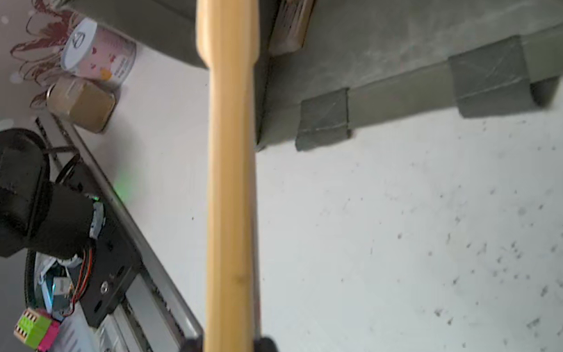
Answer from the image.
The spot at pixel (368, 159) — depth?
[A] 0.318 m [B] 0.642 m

A

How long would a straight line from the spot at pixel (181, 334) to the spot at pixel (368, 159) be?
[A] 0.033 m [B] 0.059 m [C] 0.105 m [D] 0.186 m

D

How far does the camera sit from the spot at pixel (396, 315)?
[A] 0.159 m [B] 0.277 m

B

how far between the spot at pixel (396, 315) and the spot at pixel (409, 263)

0.027 m

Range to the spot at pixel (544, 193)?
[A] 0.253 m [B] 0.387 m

A

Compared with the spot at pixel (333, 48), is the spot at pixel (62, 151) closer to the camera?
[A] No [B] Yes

A

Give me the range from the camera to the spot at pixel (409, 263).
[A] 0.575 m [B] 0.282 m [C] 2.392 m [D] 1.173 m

B

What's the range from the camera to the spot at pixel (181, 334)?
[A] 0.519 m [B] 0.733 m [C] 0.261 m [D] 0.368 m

D

